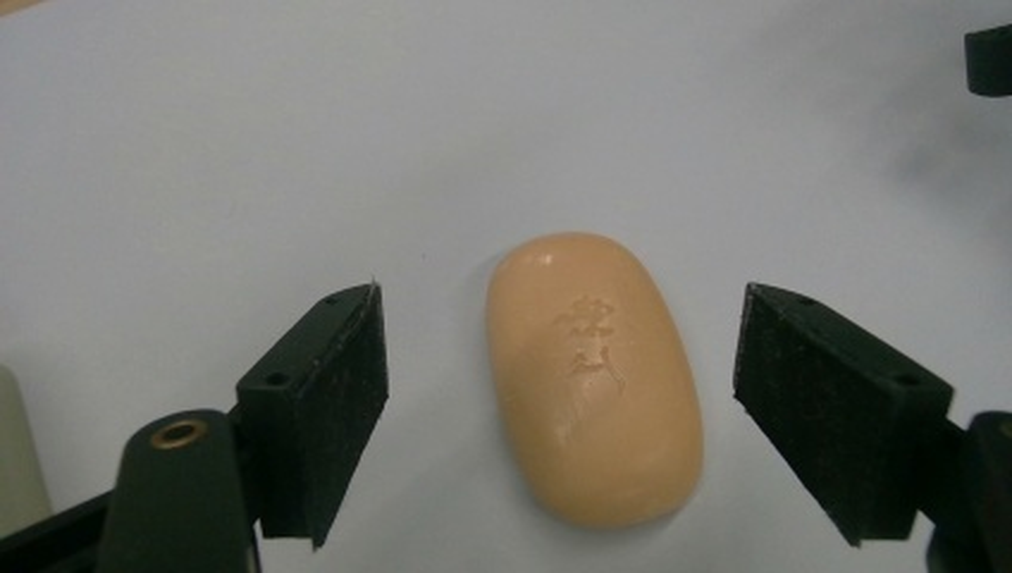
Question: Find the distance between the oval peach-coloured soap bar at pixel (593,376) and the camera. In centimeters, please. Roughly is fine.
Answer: It's roughly 14 cm from the lens.

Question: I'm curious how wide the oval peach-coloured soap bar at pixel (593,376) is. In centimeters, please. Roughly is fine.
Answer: Maybe 6 cm.

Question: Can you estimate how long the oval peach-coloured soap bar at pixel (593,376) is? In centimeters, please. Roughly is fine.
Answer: It's 9 cm long.

